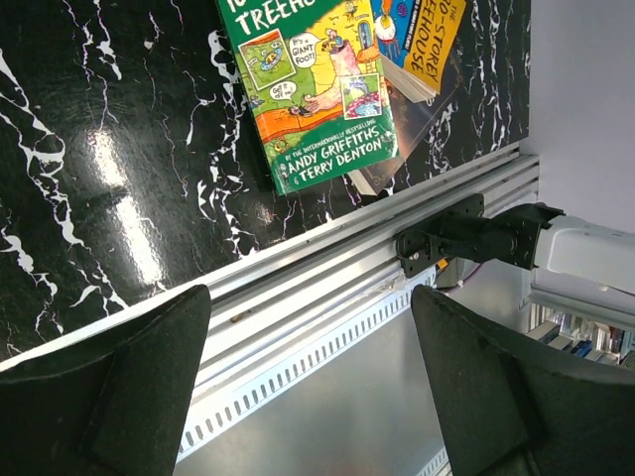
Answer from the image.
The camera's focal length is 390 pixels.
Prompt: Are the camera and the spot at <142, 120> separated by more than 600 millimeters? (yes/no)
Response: No.

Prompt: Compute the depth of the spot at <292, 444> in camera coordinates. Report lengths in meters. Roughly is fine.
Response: About 0.47 meters.

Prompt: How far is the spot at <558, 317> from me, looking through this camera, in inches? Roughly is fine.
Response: About 33 inches.

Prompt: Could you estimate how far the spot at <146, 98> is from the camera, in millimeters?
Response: About 302 millimeters.

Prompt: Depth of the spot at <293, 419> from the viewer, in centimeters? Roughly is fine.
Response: About 46 centimeters.

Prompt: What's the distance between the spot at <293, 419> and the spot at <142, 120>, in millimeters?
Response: About 364 millimeters.

